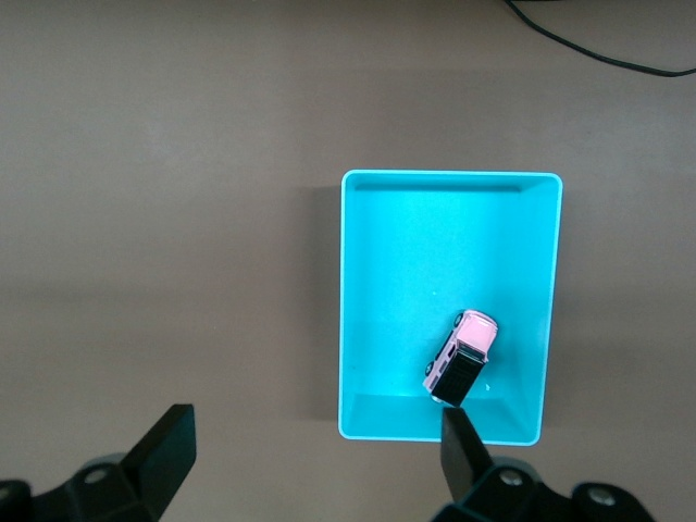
From the look of it, the surface at <607, 386> is 585 mm from the camera.
Seen from the camera, the bin @ <359, 284> lies at a depth of 581 mm.
The surface at <194, 499> and the bin @ <359, 284> are 427 mm apart.
Of the surface at <194, 499> and the surface at <281, 90>, nearest the camera position is the surface at <281, 90>.
The surface at <598, 342> is at a depth of 576 mm.
The straight-line distance between the surface at <423, 210> and the surface at <607, 386> is 359 mm.
From the lens, the surface at <423, 210> is about 562 mm away.
In camera coordinates, the surface at <420, 297> has a depth of 581 mm.
